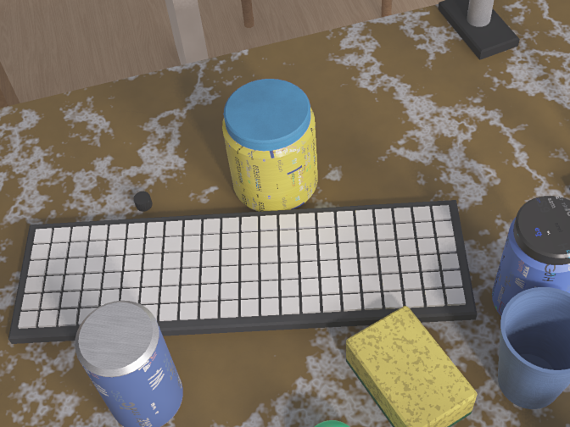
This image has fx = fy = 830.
**Which is nearer to the camera, would you say: the jar @ (544, 248) or the keyboard @ (248, 269)?**
the jar

**What's nearer the camera in this picture, the point at (355, 212) or the point at (538, 381)?**
the point at (538, 381)

**Length of the straight line joining the jar @ (544, 248) and the cap @ (142, 201) (mm)? Roughly is fine.**
about 405 millimeters

**Range to the cap @ (142, 201) (mm)? Roughly is fine.**
about 853 millimeters

**Could you work out the distance between the point at (355, 212) and the keyboard @ (248, 269) (mm)? Roughly is fine.**
about 123 millimeters

**Depth estimate for the point at (244, 104), please. [mm] Roughly is fine.**
about 784 millimeters

